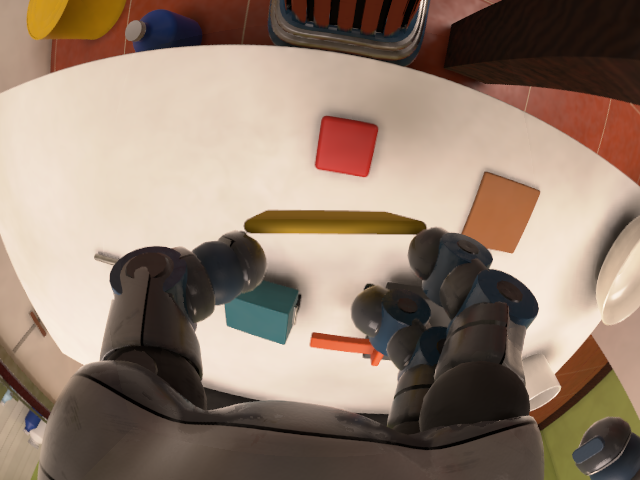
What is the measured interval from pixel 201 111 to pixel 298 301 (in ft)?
0.720

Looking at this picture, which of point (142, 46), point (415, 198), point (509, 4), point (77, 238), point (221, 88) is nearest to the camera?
point (221, 88)

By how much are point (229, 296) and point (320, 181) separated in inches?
6.77

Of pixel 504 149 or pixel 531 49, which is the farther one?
pixel 531 49

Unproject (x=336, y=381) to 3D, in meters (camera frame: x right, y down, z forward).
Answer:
(0.027, 0.229, 0.407)

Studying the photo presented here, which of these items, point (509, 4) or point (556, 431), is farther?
point (556, 431)

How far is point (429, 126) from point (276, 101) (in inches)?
5.20

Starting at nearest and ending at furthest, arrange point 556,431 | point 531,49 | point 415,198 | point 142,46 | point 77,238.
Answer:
point 415,198 < point 77,238 < point 531,49 < point 142,46 < point 556,431

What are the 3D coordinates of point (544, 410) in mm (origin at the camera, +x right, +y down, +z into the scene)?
(2892, 2197, 2233)

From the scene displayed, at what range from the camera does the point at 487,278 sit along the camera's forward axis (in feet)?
0.237

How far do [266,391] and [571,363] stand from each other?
9.659 ft

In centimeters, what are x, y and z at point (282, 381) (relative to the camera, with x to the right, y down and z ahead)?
(-6.3, 23.6, 41.8)

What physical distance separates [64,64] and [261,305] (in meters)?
1.597

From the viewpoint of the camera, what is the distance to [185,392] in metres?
0.049

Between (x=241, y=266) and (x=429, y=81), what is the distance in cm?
20.9

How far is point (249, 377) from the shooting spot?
0.420 meters

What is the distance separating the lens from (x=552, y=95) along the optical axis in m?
0.741

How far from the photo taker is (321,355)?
0.371m

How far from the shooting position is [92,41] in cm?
70.7

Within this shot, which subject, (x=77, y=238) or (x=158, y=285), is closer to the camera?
(x=158, y=285)

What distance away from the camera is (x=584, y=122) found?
76.0cm

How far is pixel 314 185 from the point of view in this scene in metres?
0.247

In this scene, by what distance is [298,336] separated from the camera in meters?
0.352
